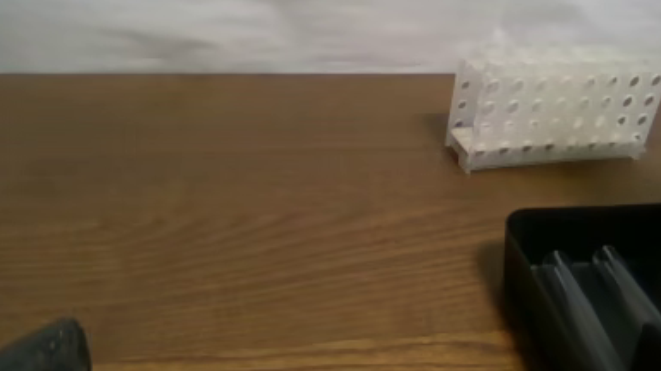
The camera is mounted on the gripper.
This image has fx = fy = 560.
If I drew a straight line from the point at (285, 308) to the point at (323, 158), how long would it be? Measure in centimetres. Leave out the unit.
17
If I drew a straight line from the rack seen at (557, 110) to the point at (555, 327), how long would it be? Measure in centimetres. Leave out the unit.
23
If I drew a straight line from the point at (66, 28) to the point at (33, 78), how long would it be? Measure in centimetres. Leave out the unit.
6
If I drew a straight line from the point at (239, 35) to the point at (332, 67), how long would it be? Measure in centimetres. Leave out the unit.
11
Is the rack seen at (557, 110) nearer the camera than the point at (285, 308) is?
No
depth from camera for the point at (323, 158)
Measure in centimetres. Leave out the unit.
48
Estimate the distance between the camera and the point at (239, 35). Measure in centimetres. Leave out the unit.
60
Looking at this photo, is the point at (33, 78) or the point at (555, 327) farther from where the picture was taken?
point at (33, 78)
